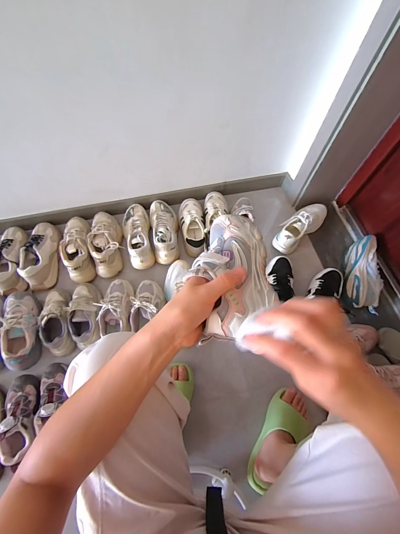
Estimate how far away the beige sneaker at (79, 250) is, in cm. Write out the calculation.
Edges: (73, 217), (81, 283)
Physical span parallel to the image plane ≈ 23.5 cm
Span in the image = √((81 - 73)² + (283 - 217)²) = 66 px
Focal length ≈ 250 px
Distance = focal length × physical span / span in the image = 250 × 23.5 / 66 = 89.0 cm
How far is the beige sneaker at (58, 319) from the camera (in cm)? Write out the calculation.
Edges: (51, 290), (60, 357)
Physical span parallel to the image plane ≈ 20.7 cm
Span in the image = √((60 - 51)² + (357 - 290)²) = 68 px
Distance = focal length × physical span / span in the image = 250 × 20.7 / 68 = 76.1 cm
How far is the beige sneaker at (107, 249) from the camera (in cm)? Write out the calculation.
Edges: (104, 212), (105, 278)
Physical span parallel to the image plane ≈ 23.7 cm
Span in the image = √((105 - 104)² + (278 - 212)²) = 66 px
Distance = focal length × physical span / span in the image = 250 × 23.7 / 66 = 89.8 cm
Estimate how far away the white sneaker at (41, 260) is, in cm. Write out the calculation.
Edges: (41, 222), (37, 291)
Physical span parallel to the image plane ≈ 24.0 cm
Span in the image = √((41 - 37)² + (291 - 222)²) = 69 px
Distance = focal length × physical span / span in the image = 250 × 24.0 / 69 = 87.0 cm
